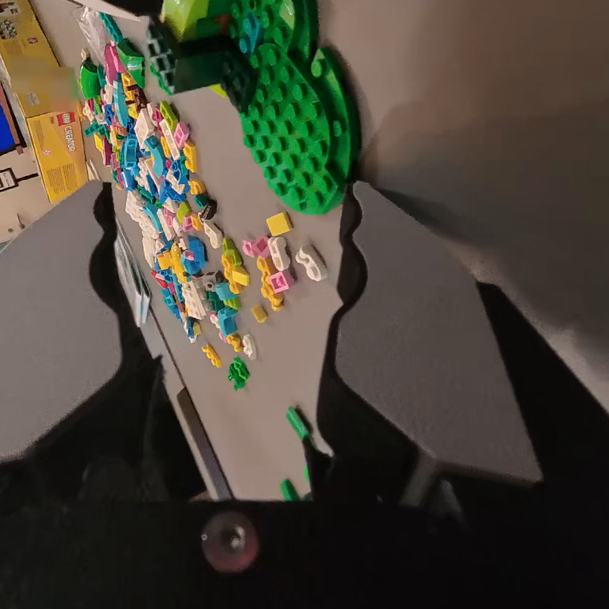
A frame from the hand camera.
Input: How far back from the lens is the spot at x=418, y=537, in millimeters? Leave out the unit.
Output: 58
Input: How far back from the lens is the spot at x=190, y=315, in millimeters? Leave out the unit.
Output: 363
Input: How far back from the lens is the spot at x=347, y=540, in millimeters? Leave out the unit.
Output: 57
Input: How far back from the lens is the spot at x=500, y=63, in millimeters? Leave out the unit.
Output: 93
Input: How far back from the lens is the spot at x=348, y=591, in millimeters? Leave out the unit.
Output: 53
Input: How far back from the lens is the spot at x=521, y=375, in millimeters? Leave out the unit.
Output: 82
